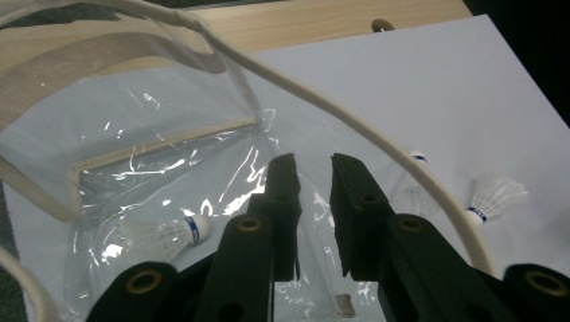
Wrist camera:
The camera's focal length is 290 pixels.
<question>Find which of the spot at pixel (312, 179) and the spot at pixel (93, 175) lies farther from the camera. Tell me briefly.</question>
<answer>The spot at pixel (312, 179) sits farther back.</answer>
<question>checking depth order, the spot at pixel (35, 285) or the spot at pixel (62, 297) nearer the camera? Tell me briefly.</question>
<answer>The spot at pixel (35, 285) is closest.</answer>
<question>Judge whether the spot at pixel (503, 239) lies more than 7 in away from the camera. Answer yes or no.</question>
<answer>Yes</answer>
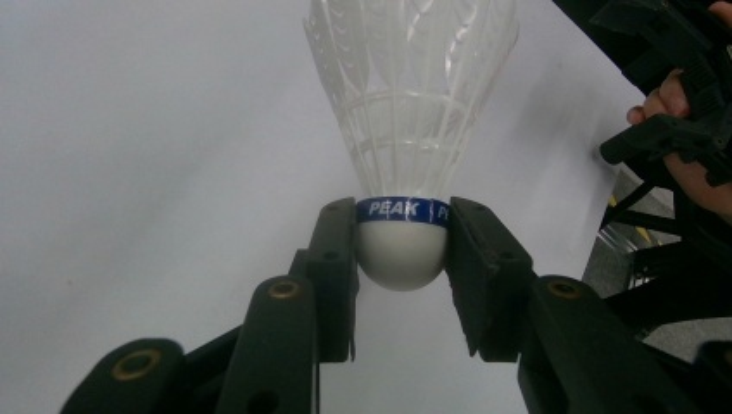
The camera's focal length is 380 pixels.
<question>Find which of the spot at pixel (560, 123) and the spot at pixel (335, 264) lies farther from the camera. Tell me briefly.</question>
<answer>The spot at pixel (560, 123) sits farther back.</answer>
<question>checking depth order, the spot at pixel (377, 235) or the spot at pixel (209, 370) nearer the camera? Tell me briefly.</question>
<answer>The spot at pixel (209, 370) is closest.</answer>
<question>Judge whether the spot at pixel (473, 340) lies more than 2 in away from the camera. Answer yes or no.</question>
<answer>Yes</answer>
